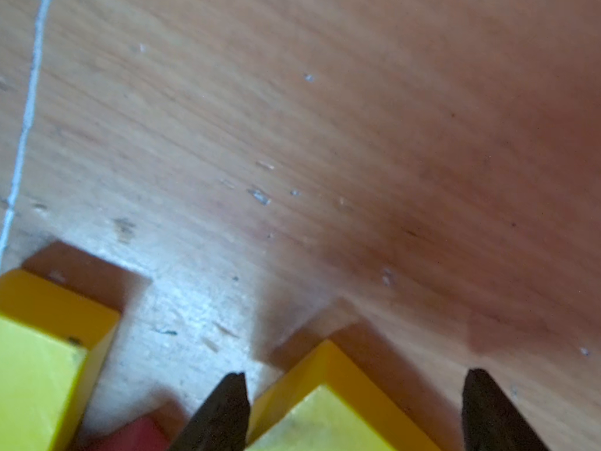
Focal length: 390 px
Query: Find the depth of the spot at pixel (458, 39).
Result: 8.1 cm
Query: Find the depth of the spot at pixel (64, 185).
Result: 10.6 cm
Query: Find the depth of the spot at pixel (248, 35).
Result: 8.8 cm
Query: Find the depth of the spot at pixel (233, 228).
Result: 10.4 cm
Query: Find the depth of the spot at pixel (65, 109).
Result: 10.0 cm
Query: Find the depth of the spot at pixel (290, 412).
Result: 10.1 cm
